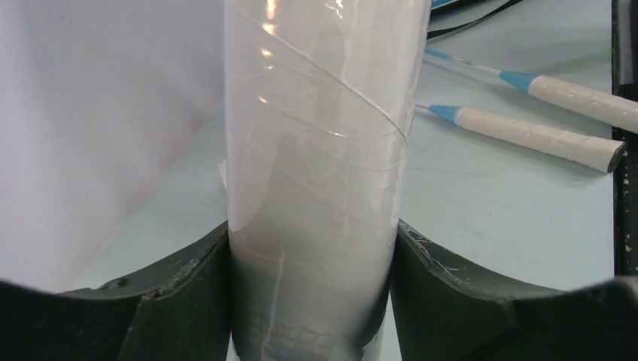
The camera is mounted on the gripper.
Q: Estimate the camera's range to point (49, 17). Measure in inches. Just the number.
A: 20.4
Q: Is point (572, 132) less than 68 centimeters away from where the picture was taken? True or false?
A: True.
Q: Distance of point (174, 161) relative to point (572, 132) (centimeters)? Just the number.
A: 66.8
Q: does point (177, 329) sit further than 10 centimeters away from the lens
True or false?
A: False.
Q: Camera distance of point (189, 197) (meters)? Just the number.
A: 0.570
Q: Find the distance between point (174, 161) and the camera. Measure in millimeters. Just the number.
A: 683
